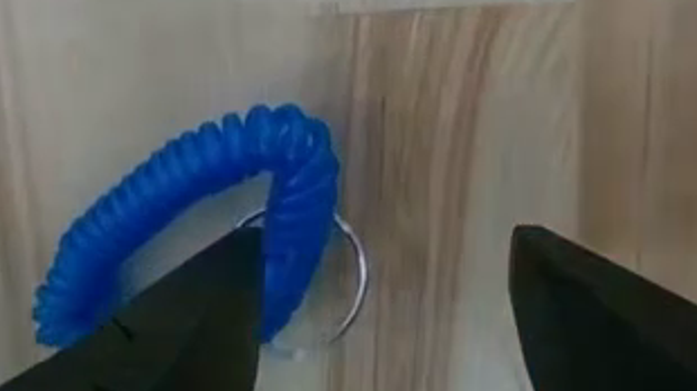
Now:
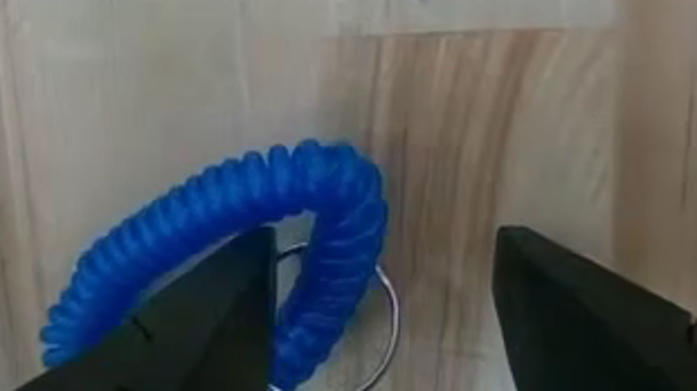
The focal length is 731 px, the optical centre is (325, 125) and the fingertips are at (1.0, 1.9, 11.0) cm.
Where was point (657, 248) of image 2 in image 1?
[621, 212]
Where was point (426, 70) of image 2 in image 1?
[400, 45]
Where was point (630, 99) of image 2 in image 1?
[592, 70]
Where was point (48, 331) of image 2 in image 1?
[38, 309]
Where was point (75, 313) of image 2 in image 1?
[61, 290]
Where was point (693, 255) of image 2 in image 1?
[655, 218]
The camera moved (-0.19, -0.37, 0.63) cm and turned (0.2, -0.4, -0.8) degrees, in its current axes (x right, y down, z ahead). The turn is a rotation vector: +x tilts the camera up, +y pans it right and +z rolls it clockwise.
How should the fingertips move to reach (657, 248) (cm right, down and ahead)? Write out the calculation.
In image 1: (621, 212)
Lens distortion: small
Corrected for the turn = (621, 212) rotated by (-0.2, 0.4, 0.8) degrees = (626, 219)
Parallax in x = 626 - 657 = -31 px
Pixels from centre = 626 - 325 = 301 px
Depth = (focal length * move right - pixels from centre * move ahead) / parallax = (731 * (-0.19) - 301 * 0.63) / (-31) = (-138.89 - 189.63) / (-31) = -328.52 / (-31) = 10.6 cm
Right of the camera = (x - centre x) * depth / focal length = (657 - 325) * 10.6 / 731 = 4.8 cm
Down from the camera = (y - centre y) * depth / focal length = (248 - 125) * 10.6 / 731 = 1.8 cm
From the fingertips = (right, down, depth) - fingertips = (4.8, 1.8, 10.6) - (1.0, 1.9, 11.0) = (3.8, -0.1, -0.4) cm
Would the fingertips close on that exact spot? maybe
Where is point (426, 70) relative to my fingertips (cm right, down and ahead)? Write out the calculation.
In image 1: (400, 45)
Lens distortion: small
Corrected for the turn = (400, 45) rotated by (-0.2, 0.4, 0.8) degrees = (406, 49)
Parallax in y = 49 - 70 = -21 px
Pixels from centre = 49 - 125 = -76 px
Depth = (focal length * move down - pixels from centre * move ahead) / parallax = (731 * (-0.37) - (-76) * 0.63) / (-21) = (-270.47 - (-47.88)) / (-21) = -222.59 / (-21) = 10.6 cm
Right of the camera = (x - centre x) * depth / focal length = (426 - 325) * 10.6 / 731 = 1.5 cm
Down from the camera = (y - centre y) * depth / focal length = (70 - 125) * 10.6 / 731 = -0.8 cm
From the fingertips = (right, down, depth) - fingertips = (1.5, -0.8, 10.6) - (1.0, 1.9, 11.0) = (0.5, -2.7, -0.4) cm
Would the fingertips close on that exact spot? no
